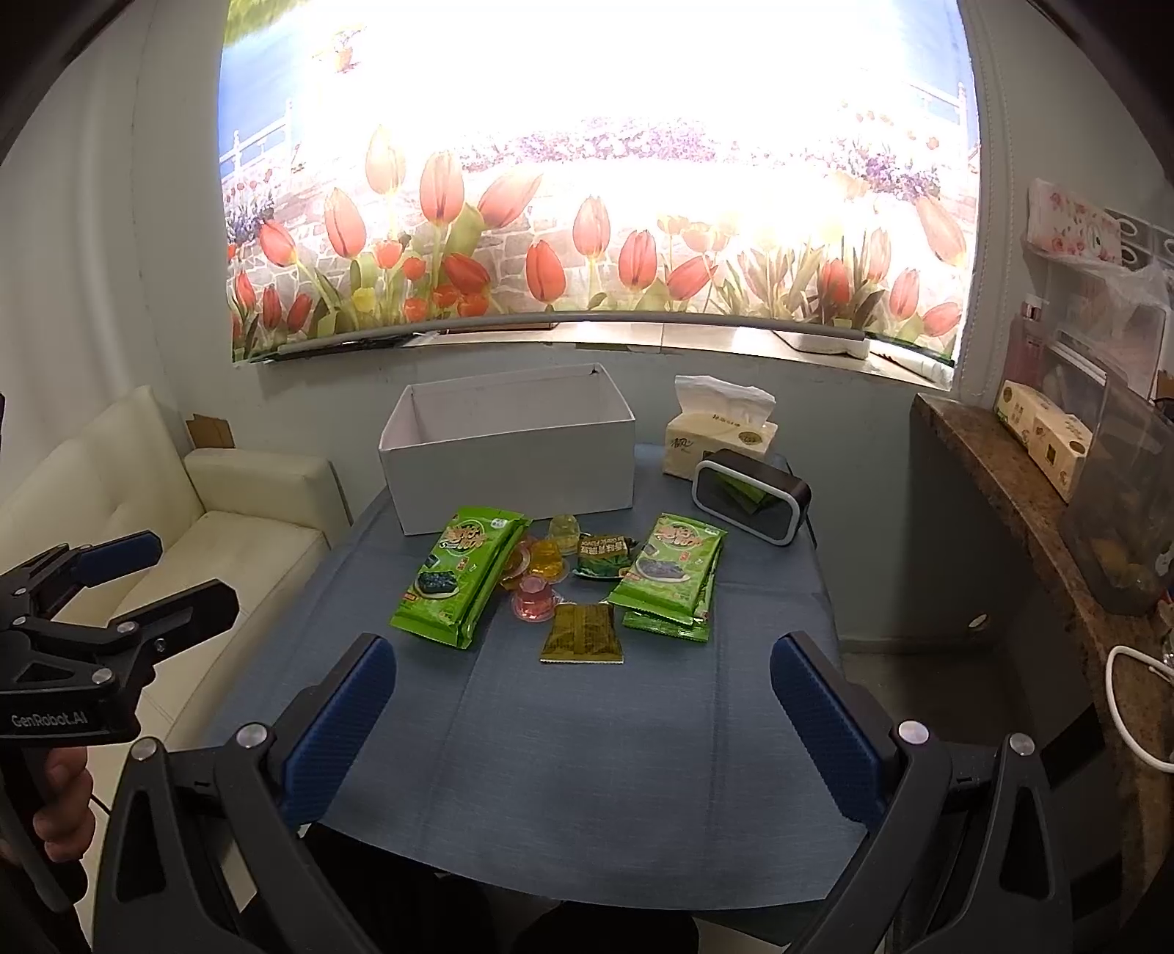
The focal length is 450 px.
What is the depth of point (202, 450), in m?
1.035
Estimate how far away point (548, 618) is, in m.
0.421
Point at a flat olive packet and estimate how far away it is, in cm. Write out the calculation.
Location: (584, 631)
Edges: (581, 604), (581, 663)
Apparent size = 663 - 604 = 59 px
Real size ≈ 5.3 cm
Distance = focal length · real size / apparent size = 450 · 5.3 / 59 = 40.4 cm
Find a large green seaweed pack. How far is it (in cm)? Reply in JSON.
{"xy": [459, 576], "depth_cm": 40.4}
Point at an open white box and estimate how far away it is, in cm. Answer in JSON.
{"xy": [513, 455], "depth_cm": 48.8}
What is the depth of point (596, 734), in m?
0.324
